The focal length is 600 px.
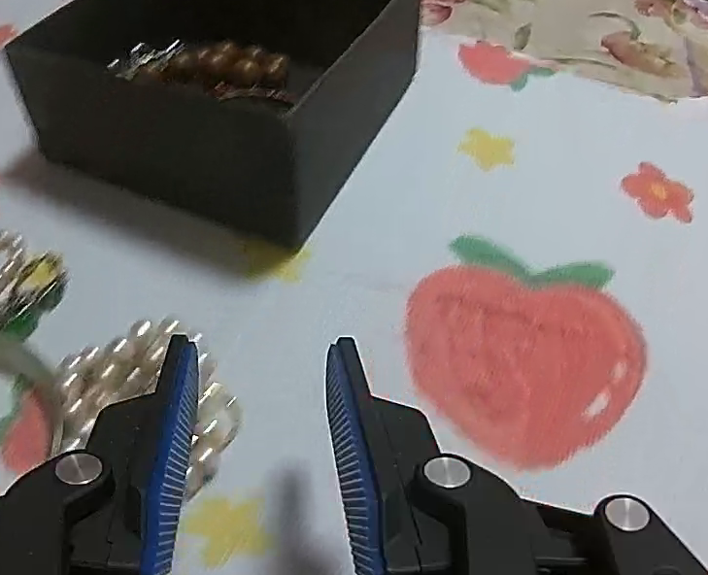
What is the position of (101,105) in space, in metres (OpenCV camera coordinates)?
(-0.085, -0.061, 0.183)

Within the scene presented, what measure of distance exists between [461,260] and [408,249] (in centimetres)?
1.9

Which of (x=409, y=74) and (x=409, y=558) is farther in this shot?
(x=409, y=74)

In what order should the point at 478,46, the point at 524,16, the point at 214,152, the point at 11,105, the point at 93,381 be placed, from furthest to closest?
the point at 524,16, the point at 478,46, the point at 11,105, the point at 214,152, the point at 93,381

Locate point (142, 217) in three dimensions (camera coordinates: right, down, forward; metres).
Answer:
(-0.077, -0.025, 0.209)

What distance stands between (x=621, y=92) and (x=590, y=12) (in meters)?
0.868

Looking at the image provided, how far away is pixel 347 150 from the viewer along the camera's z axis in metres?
0.209

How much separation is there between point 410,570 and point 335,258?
0.457 feet

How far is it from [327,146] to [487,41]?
31.64 inches

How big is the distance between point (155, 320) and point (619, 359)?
14.7 cm

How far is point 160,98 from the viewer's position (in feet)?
0.556

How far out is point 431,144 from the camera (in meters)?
0.241

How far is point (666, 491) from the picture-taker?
14.9 centimetres

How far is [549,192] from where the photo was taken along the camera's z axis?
22.5 centimetres

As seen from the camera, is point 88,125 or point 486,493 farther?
point 88,125

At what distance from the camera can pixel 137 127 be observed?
0.184 m

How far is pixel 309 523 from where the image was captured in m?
0.144

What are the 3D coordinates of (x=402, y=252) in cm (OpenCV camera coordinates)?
(1.6, -1.2, 20.3)

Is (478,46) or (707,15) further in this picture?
(707,15)

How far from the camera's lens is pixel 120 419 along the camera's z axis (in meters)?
0.087

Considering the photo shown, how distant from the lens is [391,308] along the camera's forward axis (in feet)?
0.618

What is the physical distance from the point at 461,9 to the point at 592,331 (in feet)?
2.989

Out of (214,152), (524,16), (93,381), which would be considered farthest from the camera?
(524,16)
